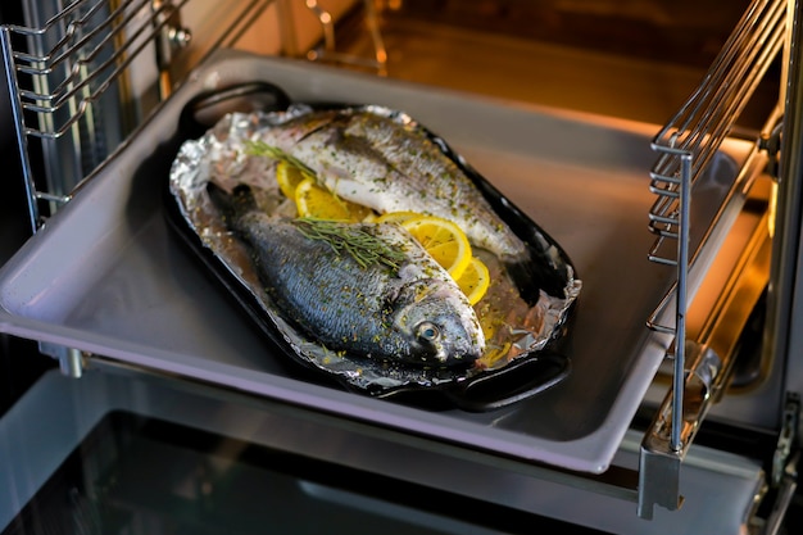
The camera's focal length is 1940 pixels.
Quick one: depth of the baking tray at (357, 371), in m? Format: JSON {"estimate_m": 1.40}
Between the baking tray at (357, 371) and the lemon slice at (326, 203), what's the distance, in m? Format: JSON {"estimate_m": 0.22}
Depth of the whole fish at (390, 169) from the viewer, in m? Format: JSON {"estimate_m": 1.57}
what is distance between the fresh dill sprig at (352, 241) and point (645, 101)
I need it in m. Format: JSON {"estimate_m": 0.62}
What is the depth value of the aluminum foil at (354, 371), in m? Format: JSON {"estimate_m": 1.40}
